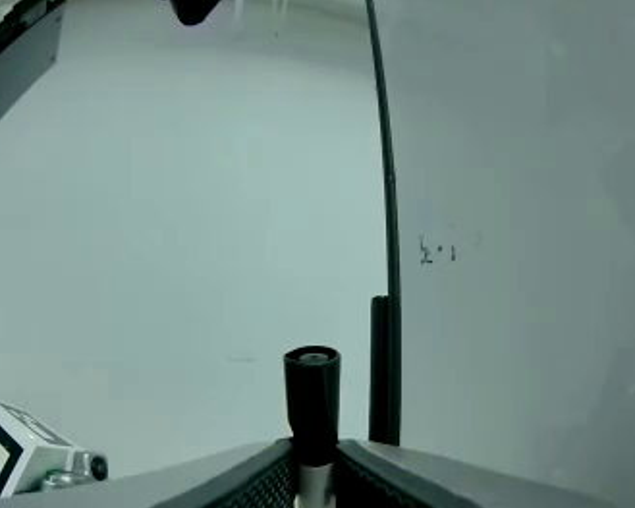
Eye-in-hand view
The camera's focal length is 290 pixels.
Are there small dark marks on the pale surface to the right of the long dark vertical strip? Yes, there are a few small dark marks there.
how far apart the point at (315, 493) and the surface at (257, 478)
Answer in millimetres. around 34 millimeters
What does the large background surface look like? A smooth, pale, whitish surface
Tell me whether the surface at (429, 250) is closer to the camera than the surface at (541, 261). nope
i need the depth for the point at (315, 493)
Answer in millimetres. around 90 millimeters
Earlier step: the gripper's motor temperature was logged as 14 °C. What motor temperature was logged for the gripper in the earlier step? 14 °C
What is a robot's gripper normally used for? Grasping and holding objects
